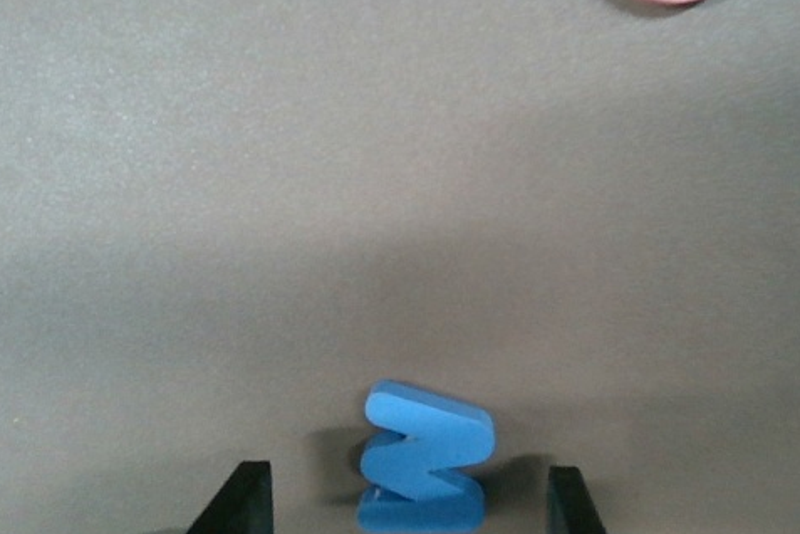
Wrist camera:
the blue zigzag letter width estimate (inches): 1.0
